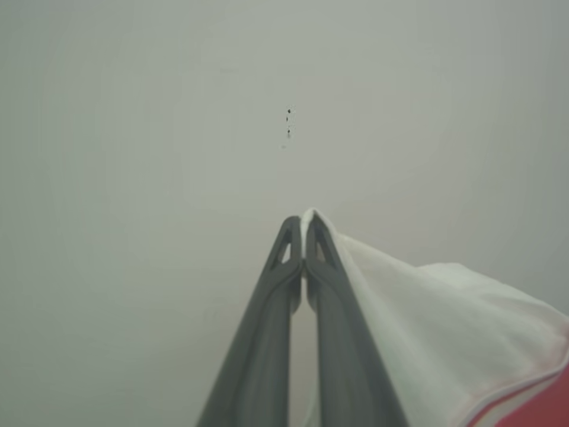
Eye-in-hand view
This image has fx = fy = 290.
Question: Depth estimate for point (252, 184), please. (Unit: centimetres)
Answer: About 46.4 centimetres.

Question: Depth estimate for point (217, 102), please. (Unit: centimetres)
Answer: About 43.4 centimetres.

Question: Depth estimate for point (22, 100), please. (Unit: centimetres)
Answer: About 39.6 centimetres.

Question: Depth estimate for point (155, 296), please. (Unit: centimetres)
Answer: About 38.9 centimetres.

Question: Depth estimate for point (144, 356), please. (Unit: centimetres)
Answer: About 37.6 centimetres.

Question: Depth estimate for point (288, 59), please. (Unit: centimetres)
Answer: About 43.0 centimetres.

